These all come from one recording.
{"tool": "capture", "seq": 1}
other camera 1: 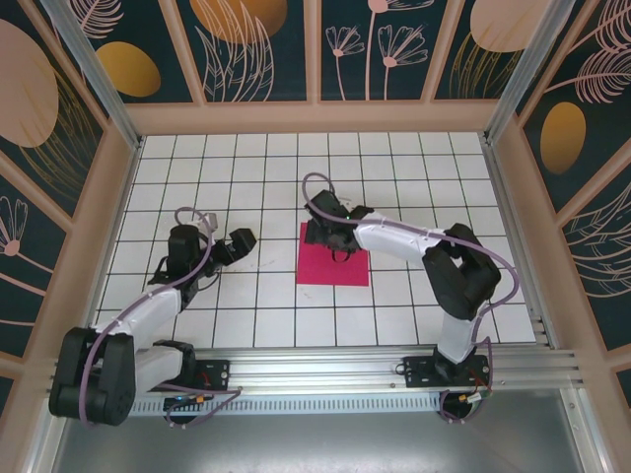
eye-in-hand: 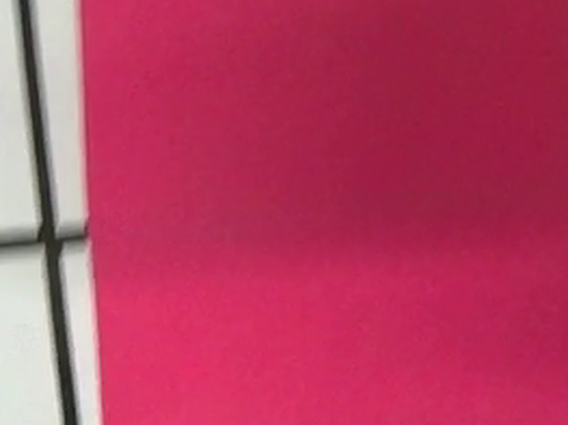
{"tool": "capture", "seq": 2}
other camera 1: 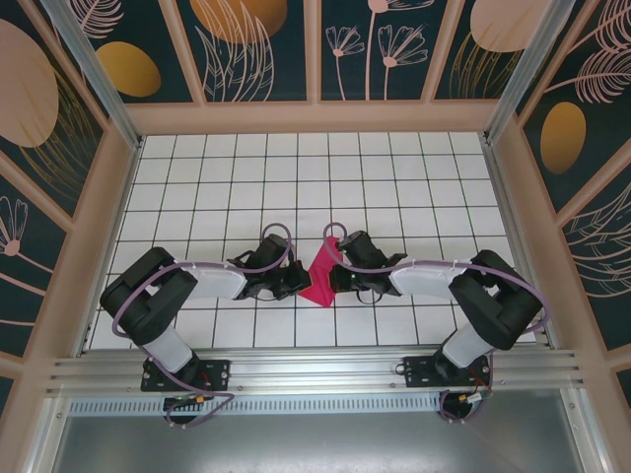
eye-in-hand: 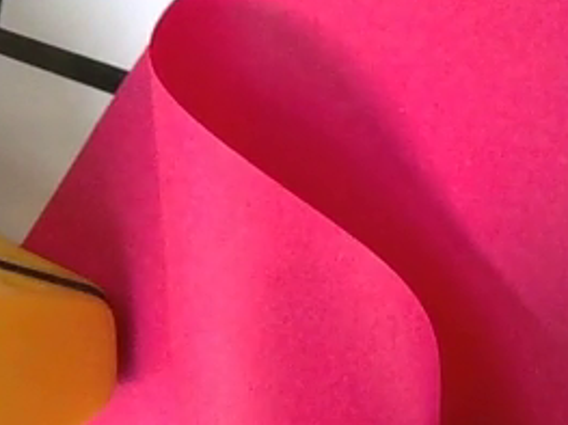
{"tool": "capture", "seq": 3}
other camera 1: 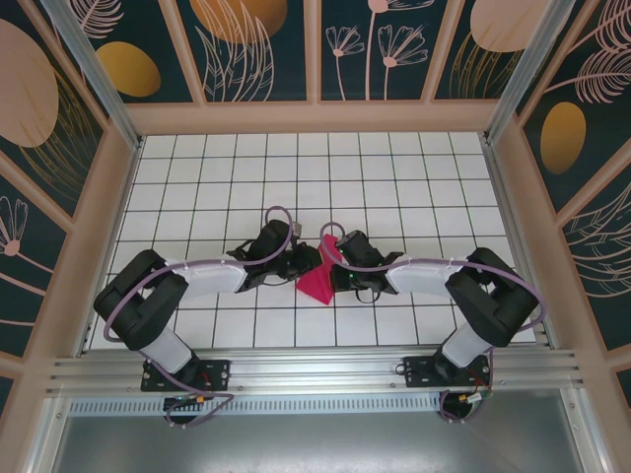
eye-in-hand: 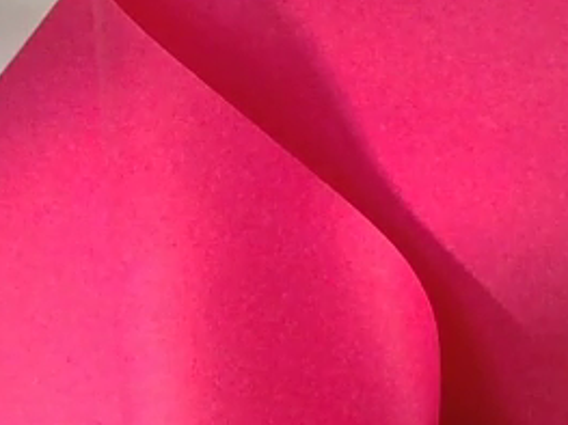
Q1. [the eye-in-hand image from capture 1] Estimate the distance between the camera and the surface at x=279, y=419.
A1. approximately 157 millimeters

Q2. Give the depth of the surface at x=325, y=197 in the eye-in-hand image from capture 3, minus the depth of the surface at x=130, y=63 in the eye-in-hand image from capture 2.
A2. -28 millimeters

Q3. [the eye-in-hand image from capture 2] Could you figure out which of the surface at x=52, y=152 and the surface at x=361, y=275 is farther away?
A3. the surface at x=52, y=152

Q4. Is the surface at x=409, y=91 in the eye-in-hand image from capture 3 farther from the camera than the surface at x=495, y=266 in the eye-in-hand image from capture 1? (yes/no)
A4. no

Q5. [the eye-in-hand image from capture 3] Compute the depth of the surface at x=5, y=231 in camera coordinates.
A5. approximately 125 millimeters

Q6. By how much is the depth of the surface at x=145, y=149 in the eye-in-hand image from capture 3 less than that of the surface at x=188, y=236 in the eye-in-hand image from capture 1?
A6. 53 millimeters

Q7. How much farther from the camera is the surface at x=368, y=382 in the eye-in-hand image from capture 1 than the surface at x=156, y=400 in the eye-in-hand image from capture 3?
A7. 38 millimeters

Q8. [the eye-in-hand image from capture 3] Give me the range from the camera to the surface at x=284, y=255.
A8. approximately 100 millimeters

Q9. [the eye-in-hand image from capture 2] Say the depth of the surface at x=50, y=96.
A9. approximately 135 millimeters

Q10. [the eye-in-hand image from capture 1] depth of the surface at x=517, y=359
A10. approximately 140 millimeters

